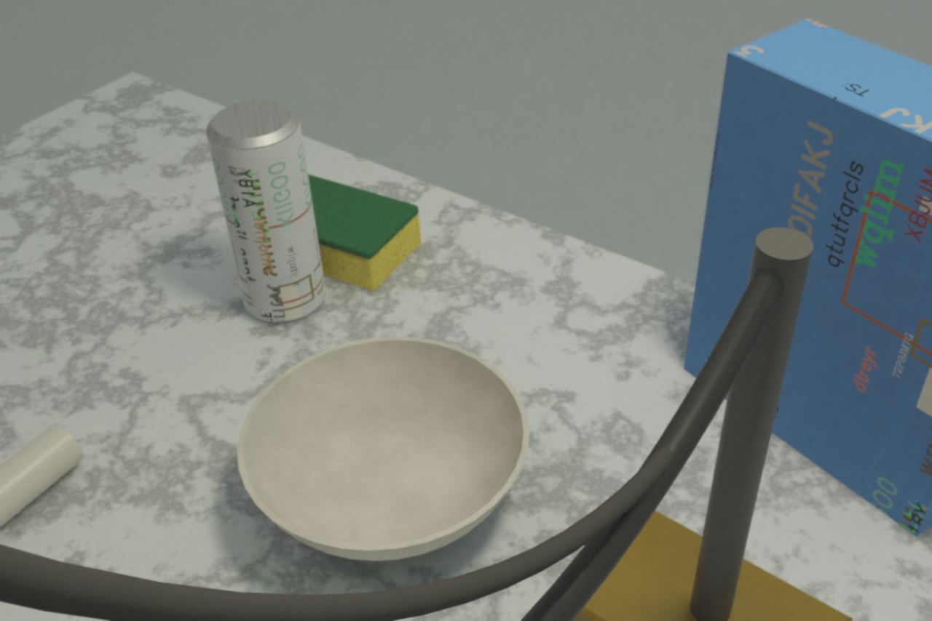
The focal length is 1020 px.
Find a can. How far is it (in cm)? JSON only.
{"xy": [268, 209], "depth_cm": 59.0}
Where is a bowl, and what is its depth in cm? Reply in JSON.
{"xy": [384, 446], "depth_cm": 55.8}
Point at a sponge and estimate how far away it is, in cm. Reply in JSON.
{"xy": [362, 232], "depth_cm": 66.8}
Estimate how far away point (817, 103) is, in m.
0.45
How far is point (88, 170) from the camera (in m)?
0.80
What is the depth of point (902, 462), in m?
0.49
